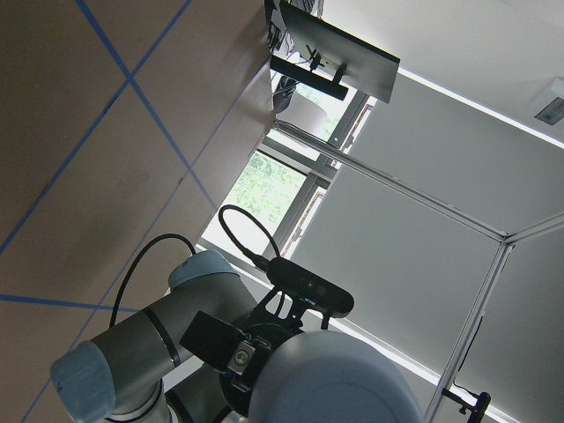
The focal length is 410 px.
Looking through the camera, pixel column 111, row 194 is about seven hundred eighty-two millimetres away.
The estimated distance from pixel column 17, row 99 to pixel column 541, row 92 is two thousand four hundred six millimetres.
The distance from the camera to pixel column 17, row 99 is four hundred ninety-three millimetres.
